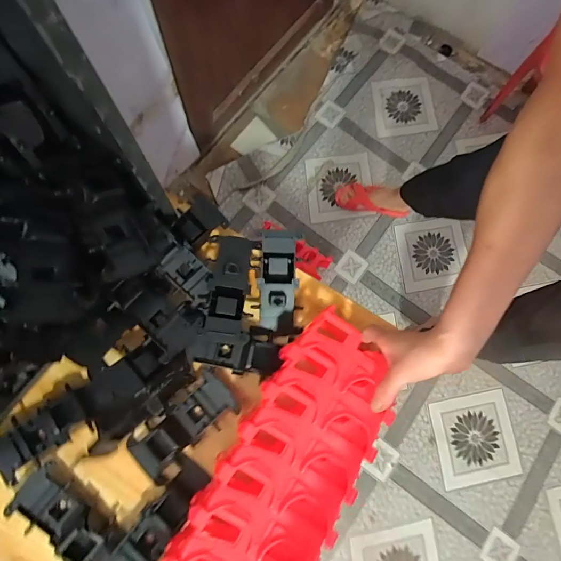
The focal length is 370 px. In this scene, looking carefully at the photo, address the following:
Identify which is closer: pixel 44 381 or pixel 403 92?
pixel 44 381

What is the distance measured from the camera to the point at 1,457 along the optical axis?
45.5 cm

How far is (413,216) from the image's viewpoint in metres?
1.146

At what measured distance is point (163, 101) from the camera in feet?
2.858

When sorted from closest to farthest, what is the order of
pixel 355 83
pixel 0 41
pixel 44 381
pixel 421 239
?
pixel 0 41
pixel 44 381
pixel 421 239
pixel 355 83

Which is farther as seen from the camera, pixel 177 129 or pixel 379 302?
pixel 379 302

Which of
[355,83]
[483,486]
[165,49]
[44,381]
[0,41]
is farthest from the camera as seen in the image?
[355,83]

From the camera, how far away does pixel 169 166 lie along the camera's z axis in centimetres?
104.3

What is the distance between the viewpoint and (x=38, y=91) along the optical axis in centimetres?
35.8

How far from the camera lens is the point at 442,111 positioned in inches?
50.53

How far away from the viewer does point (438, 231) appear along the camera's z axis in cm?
115.8

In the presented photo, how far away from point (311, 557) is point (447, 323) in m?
0.295

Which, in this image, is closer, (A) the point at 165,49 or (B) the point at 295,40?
(A) the point at 165,49

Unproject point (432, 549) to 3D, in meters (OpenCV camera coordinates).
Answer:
(0.384, 0.677, 0.922)

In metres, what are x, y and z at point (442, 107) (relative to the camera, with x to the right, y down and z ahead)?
(0.572, -0.608, 1.288)

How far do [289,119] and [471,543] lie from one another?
1.337 meters

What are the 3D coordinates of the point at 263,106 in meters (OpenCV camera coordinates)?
(-0.056, -0.563, 1.182)

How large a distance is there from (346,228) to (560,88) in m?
0.879

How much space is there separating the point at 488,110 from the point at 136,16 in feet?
3.731

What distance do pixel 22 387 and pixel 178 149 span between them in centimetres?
74.6

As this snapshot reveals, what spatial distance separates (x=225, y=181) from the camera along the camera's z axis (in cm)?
113.9

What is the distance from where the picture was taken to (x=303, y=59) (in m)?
1.323

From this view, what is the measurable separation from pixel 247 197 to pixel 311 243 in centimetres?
24.8
